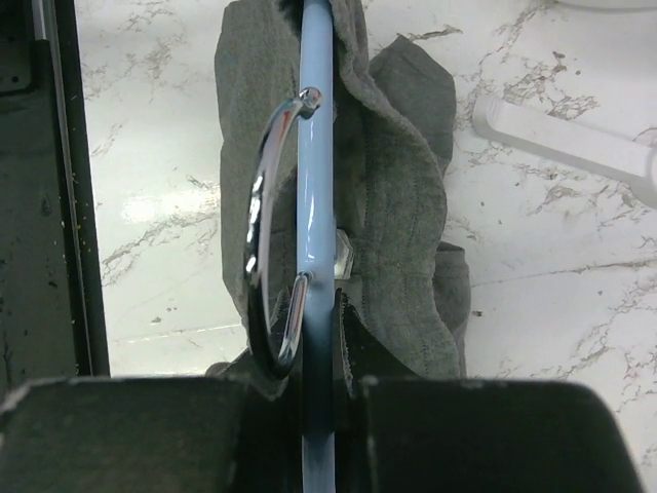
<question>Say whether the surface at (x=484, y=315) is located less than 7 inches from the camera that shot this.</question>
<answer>no</answer>
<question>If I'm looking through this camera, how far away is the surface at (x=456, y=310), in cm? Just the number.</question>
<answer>32.6</answer>
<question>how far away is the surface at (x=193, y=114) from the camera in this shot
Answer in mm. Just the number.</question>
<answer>378</answer>
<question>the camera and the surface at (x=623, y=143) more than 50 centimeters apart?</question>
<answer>no</answer>
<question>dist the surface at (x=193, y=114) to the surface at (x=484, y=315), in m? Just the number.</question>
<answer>0.327</answer>
